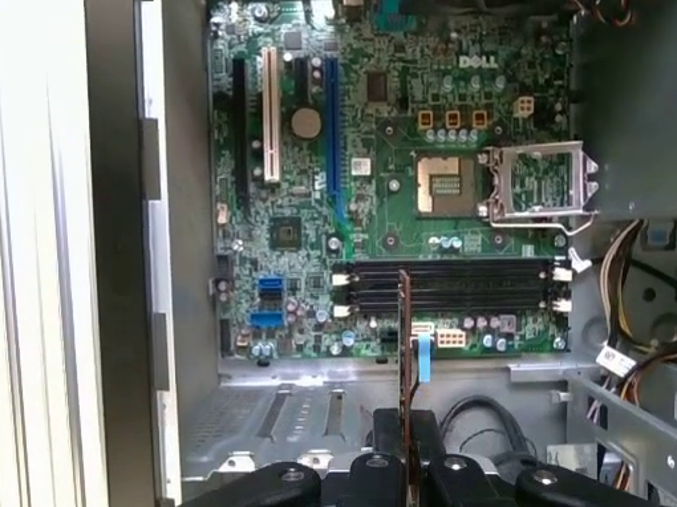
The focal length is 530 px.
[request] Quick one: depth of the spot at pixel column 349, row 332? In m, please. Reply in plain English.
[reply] 0.363 meters.
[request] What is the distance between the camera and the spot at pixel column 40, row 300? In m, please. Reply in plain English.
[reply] Around 0.384 meters.
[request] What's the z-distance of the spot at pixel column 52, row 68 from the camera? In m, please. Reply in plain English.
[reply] It's 0.380 meters away.
